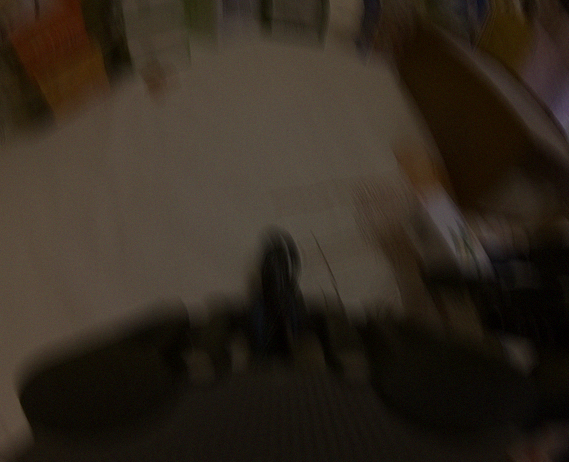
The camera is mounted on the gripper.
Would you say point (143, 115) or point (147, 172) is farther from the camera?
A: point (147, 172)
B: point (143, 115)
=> B
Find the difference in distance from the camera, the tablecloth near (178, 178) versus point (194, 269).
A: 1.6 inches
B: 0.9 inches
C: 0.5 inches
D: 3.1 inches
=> A
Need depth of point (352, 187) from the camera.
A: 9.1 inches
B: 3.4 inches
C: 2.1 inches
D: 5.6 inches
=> A
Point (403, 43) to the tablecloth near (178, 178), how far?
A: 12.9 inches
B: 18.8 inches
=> B
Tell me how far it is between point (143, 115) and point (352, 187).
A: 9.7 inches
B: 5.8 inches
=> A
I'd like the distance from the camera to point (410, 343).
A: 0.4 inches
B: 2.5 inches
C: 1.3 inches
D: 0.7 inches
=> B
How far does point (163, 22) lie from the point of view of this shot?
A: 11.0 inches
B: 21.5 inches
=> A
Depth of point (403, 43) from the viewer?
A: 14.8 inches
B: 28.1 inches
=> A
